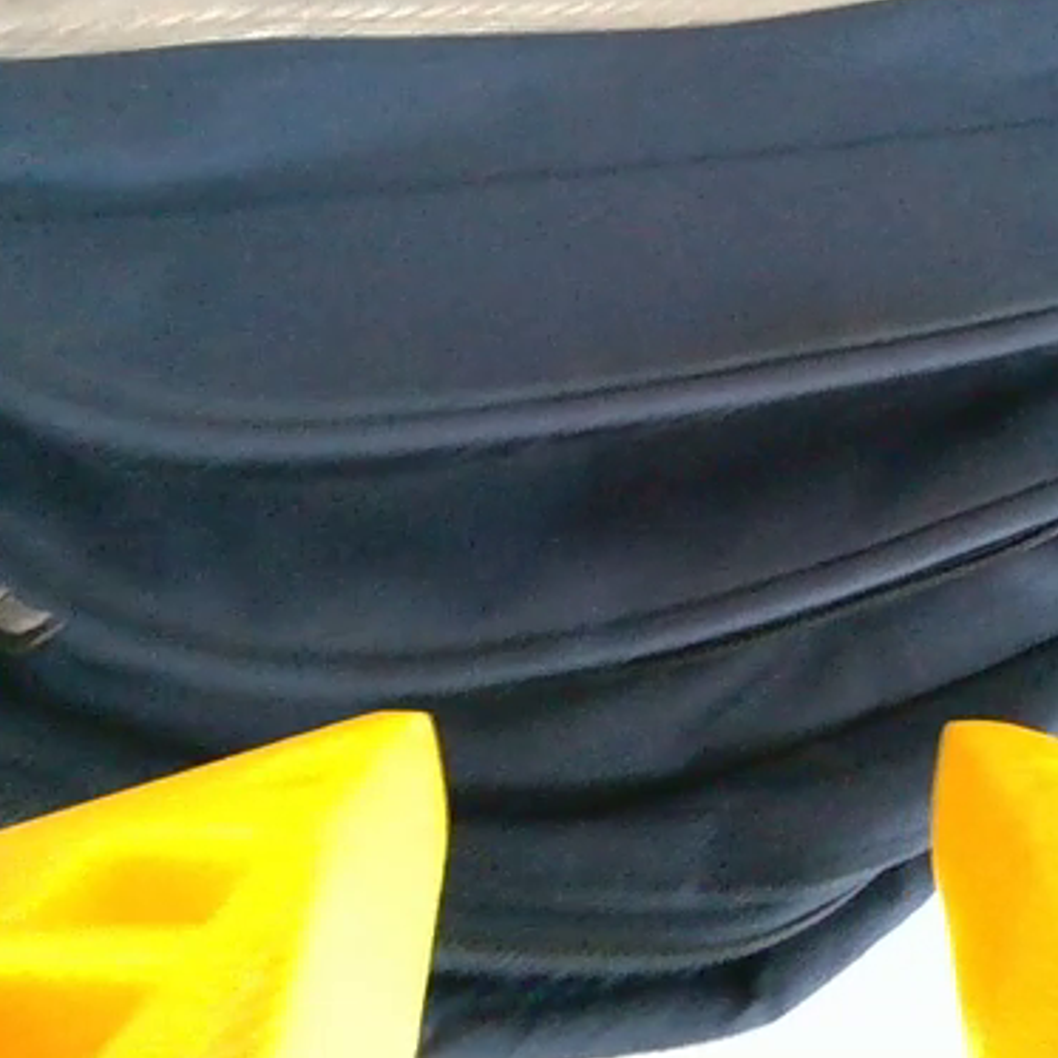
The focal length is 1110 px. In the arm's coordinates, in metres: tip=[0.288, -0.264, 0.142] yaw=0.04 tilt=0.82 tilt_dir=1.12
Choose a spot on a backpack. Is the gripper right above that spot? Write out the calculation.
Backpack: at (574, 324)
Going straight down, the gripper lands at: (507, 729)
Gap right in the picture ≈ 0.001 m
Gap up in the picture ≈ 0.050 m
Picture right, in the arm's axes = (cos(yaw), sin(yaw)) = (cos(0.04), sin(0.04)) = (0.999, 0.040)
Picture up, in the arm's axes = (-sin(yaw), cos(yaw)) = (-0.040, 0.999)
Move = gap right × picture right + gap up × picture up = 0.001 × (0.999, 0.040) + 0.050 × (-0.040, 0.999) = (-0.001, 0.050) m
Goal = tip + move = (0.288, -0.264) + (-0.001, 0.050) = (0.287, -0.214) m
Length of the move = √((-0.001)² + 0.050²) = 0.050 m
Lined up (within 0.02 m)? 0.050 ≥ 0.02, so no
